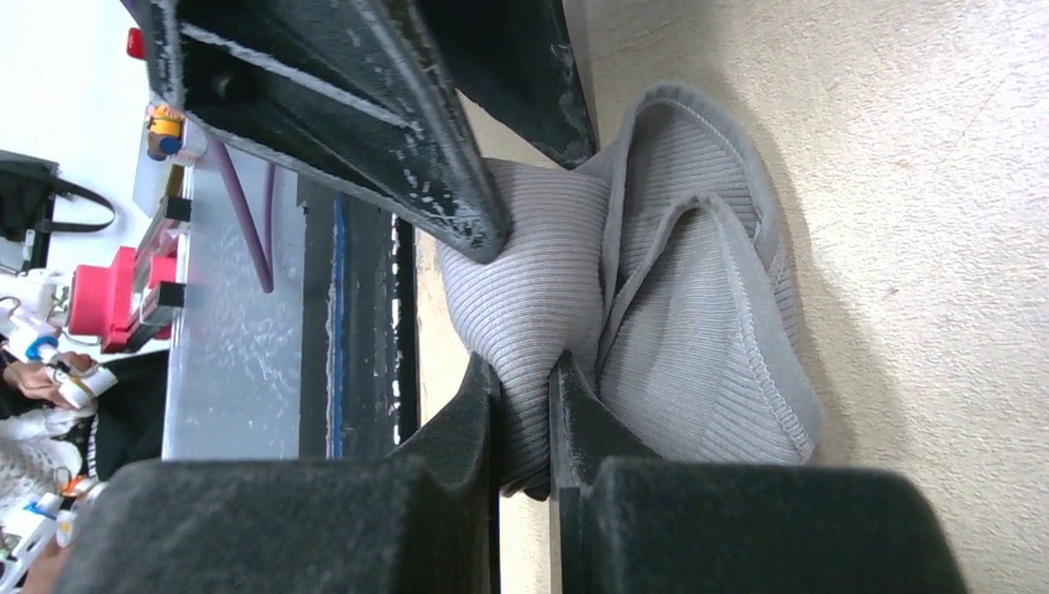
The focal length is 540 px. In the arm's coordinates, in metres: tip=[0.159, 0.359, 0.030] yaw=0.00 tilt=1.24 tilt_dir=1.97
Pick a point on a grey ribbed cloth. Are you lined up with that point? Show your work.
Grey ribbed cloth: pixel (635, 279)
Spot straight below the gripper: (586, 363)
Gap right in the picture: about 0.023 m
Gap up in the picture: about 0.022 m
Picture right, in the arm's axes = (cos(yaw), sin(yaw)) = (cos(0.00), sin(0.00)) = (1.000, 0.000)
Picture up, in the arm's axes = (-sin(yaw), cos(yaw)) = (0.000, 1.000)
Move = gap right * picture right + gap up * picture up = 0.023 * (1.000, 0.000) + 0.022 * (0.000, 1.000) = (0.023, 0.022) m
Goal = tip + move = (0.159, 0.359) + (0.023, 0.022) = (0.182, 0.381) m
Distance to move = sqrt(0.023^2 + 0.022^2) = 0.032 m
Lined up (within 0.02 m)? 0.032 >= 0.02, so no
